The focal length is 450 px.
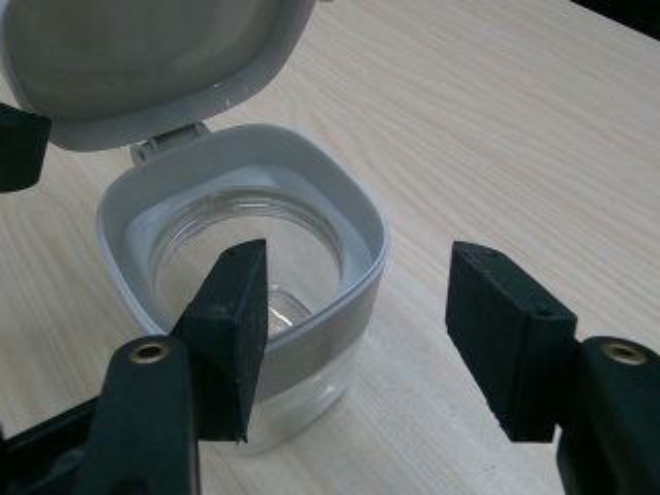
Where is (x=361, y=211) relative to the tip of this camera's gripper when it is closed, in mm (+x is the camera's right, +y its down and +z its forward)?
(3, -17, 24)

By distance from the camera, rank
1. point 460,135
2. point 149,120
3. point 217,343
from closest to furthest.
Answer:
point 217,343
point 149,120
point 460,135

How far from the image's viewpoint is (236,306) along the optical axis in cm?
7.3

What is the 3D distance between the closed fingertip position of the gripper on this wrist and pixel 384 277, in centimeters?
13.2

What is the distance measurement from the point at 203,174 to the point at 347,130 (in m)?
0.18

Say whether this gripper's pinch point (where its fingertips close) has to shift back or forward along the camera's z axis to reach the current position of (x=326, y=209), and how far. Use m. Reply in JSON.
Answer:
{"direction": "forward", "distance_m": 0.033}

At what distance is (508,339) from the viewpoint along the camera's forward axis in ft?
0.24

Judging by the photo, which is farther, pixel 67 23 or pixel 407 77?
pixel 407 77

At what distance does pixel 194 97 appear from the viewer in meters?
0.15

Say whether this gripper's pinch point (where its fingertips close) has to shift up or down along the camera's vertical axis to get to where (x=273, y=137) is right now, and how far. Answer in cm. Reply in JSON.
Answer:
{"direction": "up", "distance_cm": 4.2}

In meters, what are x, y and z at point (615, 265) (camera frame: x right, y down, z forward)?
(0.165, 0.010, 0.261)

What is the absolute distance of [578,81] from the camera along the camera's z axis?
1.233 ft

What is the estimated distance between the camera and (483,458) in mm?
192

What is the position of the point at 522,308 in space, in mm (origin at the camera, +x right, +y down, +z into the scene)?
(30, 10, 71)

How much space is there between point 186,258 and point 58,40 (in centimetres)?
13.5

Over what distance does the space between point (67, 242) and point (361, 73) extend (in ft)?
0.81

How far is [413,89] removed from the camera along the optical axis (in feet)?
1.14

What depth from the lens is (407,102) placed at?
33.8 cm

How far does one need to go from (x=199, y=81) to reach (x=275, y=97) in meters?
0.18

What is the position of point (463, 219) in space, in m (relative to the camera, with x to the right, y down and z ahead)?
(0.080, -0.017, 0.272)

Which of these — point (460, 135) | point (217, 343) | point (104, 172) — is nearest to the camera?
point (217, 343)

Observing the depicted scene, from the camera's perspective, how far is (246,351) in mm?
75

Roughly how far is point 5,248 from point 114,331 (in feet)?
0.27

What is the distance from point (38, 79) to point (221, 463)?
0.499 ft

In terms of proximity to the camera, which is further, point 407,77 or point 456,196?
point 407,77

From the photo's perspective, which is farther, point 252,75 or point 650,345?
point 650,345

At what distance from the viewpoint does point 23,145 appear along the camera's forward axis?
0.10m
